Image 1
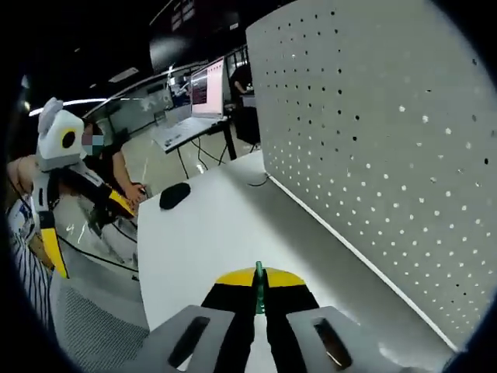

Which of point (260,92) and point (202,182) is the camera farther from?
point (202,182)
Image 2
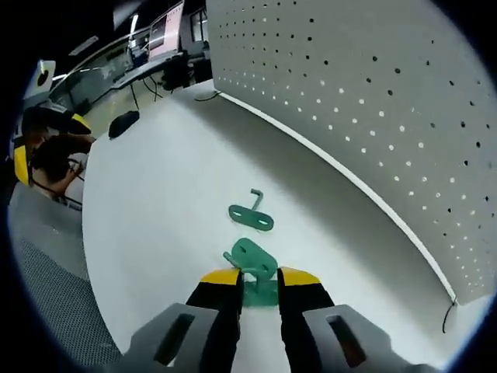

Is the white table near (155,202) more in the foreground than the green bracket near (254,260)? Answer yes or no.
no
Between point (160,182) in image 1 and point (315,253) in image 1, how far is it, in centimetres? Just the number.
236.9
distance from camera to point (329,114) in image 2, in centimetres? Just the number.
17.2
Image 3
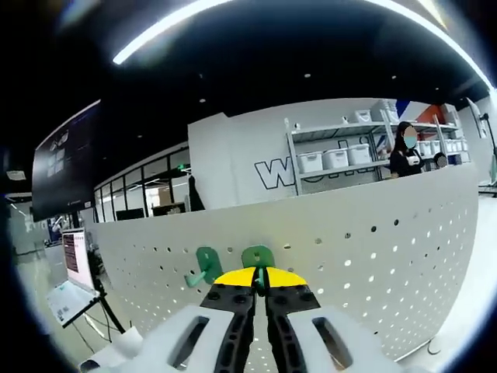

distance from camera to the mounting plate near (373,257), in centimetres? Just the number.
11.3
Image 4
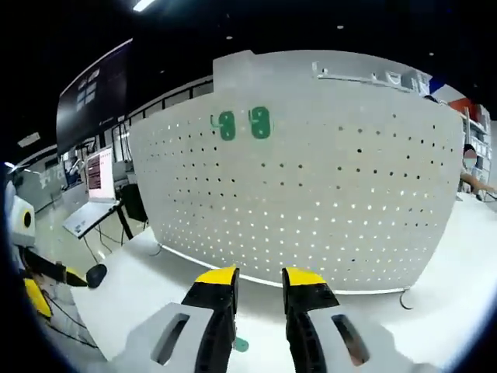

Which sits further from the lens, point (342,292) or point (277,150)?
point (342,292)
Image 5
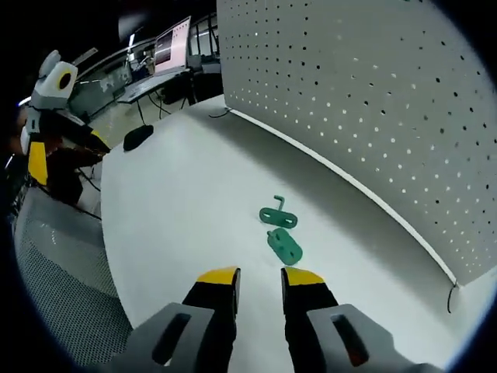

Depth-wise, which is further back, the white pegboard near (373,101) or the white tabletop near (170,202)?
white tabletop
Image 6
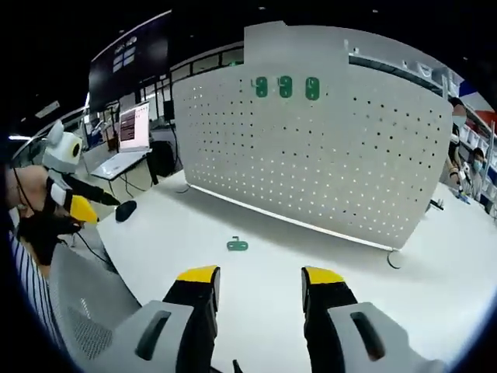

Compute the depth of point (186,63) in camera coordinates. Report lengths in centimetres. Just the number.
330.7
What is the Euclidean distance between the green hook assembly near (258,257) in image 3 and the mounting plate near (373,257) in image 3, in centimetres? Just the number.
10.5
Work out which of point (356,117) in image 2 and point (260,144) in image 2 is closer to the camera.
point (356,117) in image 2
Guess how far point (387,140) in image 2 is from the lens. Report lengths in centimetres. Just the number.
12.7
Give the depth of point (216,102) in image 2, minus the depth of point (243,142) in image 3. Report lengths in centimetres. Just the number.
-236.8
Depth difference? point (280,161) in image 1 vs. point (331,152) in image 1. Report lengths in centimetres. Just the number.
13.8
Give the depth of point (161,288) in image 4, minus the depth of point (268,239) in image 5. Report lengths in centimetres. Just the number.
11.0
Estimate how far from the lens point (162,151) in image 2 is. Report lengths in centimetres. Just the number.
23.0
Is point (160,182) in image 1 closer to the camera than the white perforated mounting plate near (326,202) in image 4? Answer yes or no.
no
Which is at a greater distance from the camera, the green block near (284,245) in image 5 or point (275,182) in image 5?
point (275,182) in image 5
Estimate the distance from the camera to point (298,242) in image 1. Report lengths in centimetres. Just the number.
27.4
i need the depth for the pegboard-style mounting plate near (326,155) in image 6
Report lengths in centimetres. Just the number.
29.2
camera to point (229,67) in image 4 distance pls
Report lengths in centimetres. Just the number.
224.1
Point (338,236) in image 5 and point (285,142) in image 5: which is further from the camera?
point (285,142) in image 5
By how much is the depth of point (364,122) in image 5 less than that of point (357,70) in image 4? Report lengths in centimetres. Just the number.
158.7
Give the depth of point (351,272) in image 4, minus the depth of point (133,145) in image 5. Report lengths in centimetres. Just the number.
-7.9
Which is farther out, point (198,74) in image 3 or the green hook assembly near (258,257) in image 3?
point (198,74) in image 3
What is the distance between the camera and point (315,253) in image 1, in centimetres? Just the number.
25.1
